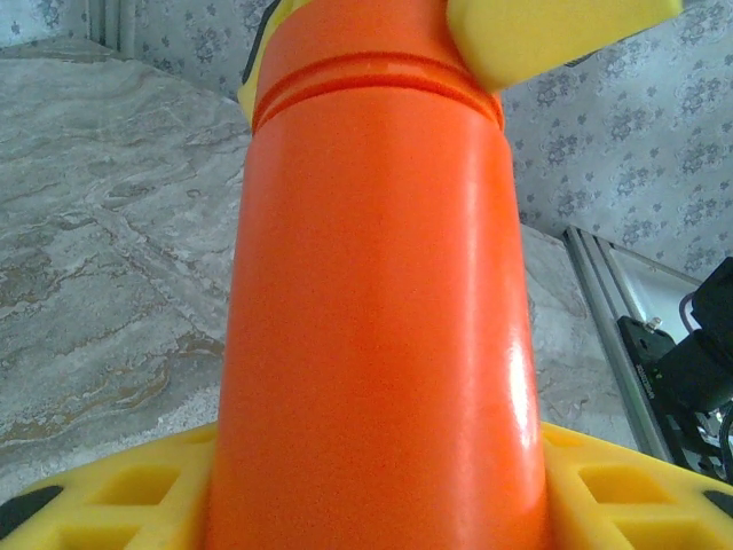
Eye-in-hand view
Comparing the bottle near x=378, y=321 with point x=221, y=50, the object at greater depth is point x=221, y=50.
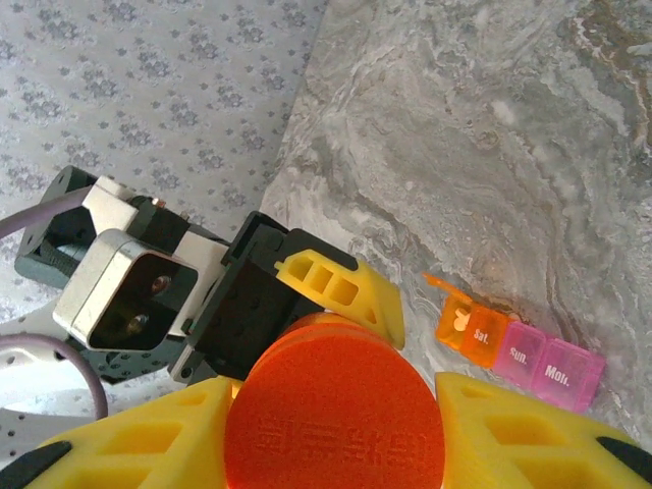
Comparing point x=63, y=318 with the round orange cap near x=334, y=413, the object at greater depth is point x=63, y=318.
